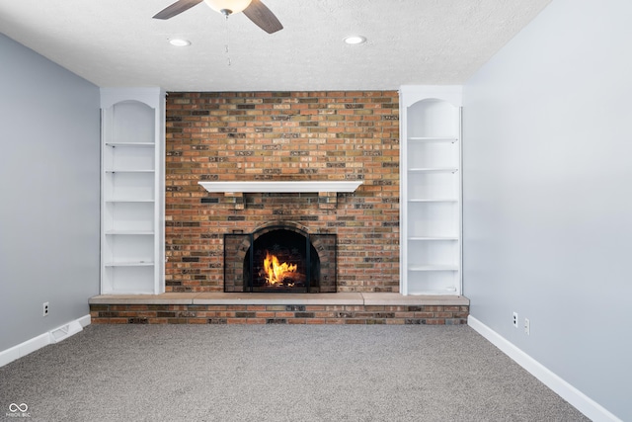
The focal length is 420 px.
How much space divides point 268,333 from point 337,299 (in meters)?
0.79

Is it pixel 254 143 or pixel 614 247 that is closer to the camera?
pixel 614 247

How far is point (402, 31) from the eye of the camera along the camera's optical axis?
313cm

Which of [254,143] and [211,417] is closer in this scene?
[211,417]

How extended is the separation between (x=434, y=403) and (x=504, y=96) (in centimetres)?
246

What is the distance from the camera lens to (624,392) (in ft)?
6.72

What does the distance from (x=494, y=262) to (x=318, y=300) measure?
1.73 meters

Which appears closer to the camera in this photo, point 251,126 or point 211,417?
point 211,417

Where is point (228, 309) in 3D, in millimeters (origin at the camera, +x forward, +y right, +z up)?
(4312, -902, -1019)

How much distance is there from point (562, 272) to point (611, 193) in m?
0.64

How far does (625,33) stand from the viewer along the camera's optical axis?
6.79ft

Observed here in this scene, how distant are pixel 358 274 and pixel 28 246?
10.3 feet

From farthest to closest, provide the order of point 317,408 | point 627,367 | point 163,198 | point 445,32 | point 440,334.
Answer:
point 163,198
point 440,334
point 445,32
point 317,408
point 627,367

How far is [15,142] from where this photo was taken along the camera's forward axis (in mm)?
3273

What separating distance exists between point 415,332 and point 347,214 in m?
1.45

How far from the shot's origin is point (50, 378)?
290cm

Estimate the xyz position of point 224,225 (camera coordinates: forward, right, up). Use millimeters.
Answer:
(4730, -1034, -168)

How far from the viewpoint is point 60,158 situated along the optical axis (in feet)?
12.6

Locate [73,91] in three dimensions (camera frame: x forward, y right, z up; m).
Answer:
(4.07, -2.36, 1.16)

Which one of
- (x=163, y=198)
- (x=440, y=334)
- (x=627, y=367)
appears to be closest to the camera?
(x=627, y=367)

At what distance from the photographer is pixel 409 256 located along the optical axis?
474cm

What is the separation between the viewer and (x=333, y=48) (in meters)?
3.48

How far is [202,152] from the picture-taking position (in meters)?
4.73
